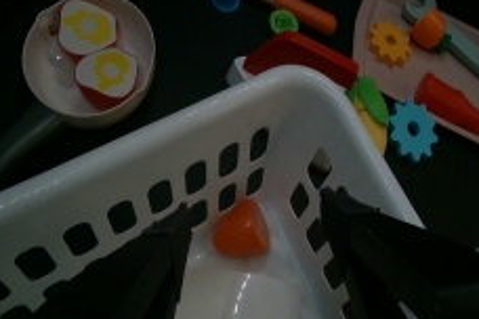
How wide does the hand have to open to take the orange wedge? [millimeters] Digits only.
43
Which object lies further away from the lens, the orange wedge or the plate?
plate
